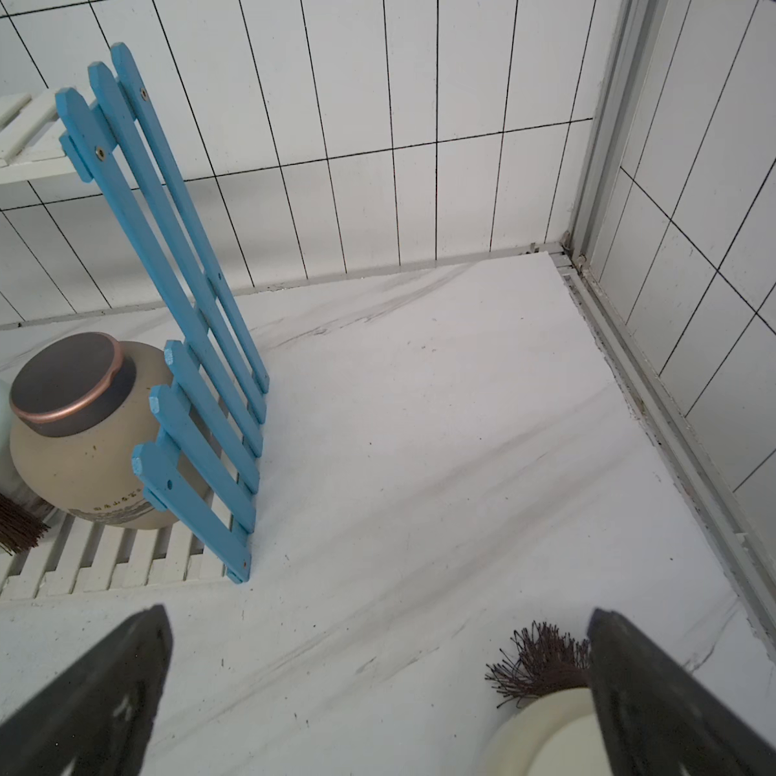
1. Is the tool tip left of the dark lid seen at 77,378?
no
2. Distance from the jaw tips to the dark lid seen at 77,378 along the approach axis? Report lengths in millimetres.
190 millimeters
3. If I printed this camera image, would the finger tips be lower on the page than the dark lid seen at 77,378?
yes
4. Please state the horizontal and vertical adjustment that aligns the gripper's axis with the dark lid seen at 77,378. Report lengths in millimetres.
196 millimeters left, 32 millimeters down
